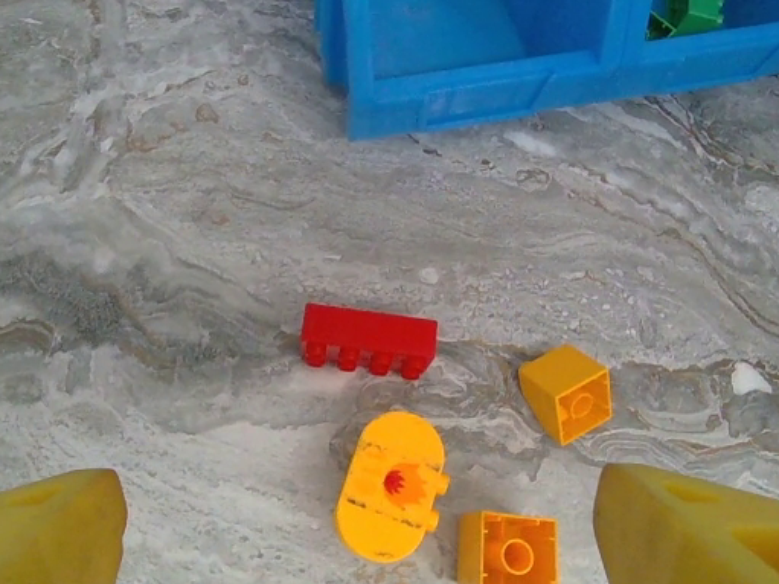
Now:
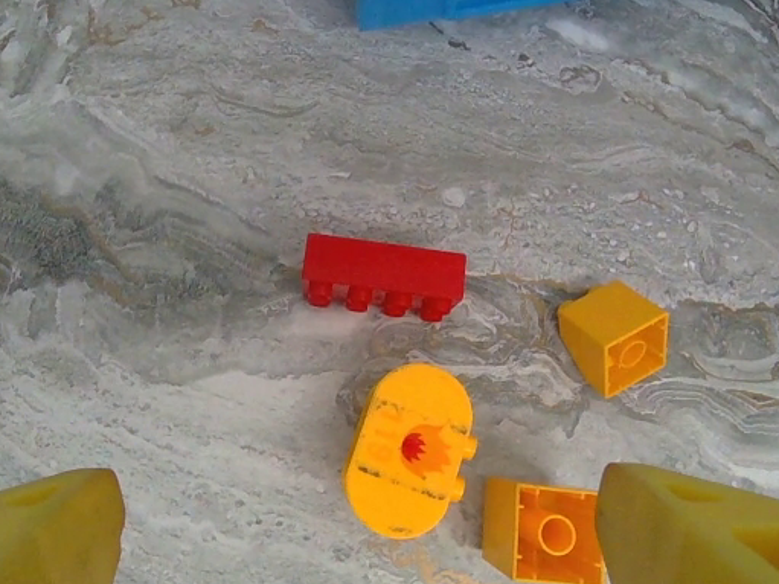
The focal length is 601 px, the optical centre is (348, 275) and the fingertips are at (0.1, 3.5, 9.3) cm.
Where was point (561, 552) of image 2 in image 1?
[521, 572]
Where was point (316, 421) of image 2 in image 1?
[311, 466]
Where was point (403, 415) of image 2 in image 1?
[385, 454]
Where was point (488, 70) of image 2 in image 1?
[456, 172]
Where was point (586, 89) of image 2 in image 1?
[538, 187]
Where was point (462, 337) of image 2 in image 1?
[437, 394]
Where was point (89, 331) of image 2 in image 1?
[117, 387]
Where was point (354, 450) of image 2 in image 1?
[344, 485]
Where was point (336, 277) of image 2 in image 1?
[329, 339]
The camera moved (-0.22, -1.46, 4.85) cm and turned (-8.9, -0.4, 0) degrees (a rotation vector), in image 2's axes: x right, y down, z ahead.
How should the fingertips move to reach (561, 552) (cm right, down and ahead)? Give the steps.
Same point in image 1: (521, 572)
Lens distortion: small
With the camera's turn undone = (521, 572) rotated by (8.9, 0.4, 0) degrees = (515, 464)
Shift in y = 464 - 552 = -88 px
Pixels from centre = 464 - 275 = 189 px
Depth = (focal length * move down - pixels from centre * move ahead) / shift = (601 * (-1.46) - 189 * 4.85) / (-88) = (-877.46 - 916.65) / (-88) = -1794.11 / (-88) = 20.4 cm
Right of the camera ≈ 7.3 cm
Down from the camera ≈ 9.5 cm
Offset = (right, down, depth) - fingertips = (7.3, 9.5, 20.4) - (0.1, 3.5, 9.3) = (7.2, 6.0, 11.1) cm
Between the fingers? no
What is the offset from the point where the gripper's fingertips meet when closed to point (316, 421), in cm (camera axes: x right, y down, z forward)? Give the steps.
Same point in image 1: (311, 466)
Lens distortion: small
With the camera's turn undone = (311, 466) rotated by (8.9, 0.4, 0) degrees = (316, 367)
Shift in y = 367 - 421 = -54 px
Pixels from centre = 367 - 275 = 92 px
Depth = (focal length * move down - pixels from centre * move ahead) / shift = (601 * (-1.46) - 92 * 4.85) / (-54) = (-877.46 - 446.2) / (-54) = -1323.66 / (-54) = 24.5 cm
Right of the camera = (x - centre x) * depth / focal length = (316 - 348) * 24.5 / 601 = -1.3 cm
Down from the camera = (y - centre y) * depth / focal length = (421 - 275) * 24.5 / 601 = 6.0 cm
Offset = (right, down, depth) - fingertips = (-1.3, 6.0, 24.5) - (0.1, 3.5, 9.3) = (-1.4, 2.5, 15.2) cm
Between the fingers? no
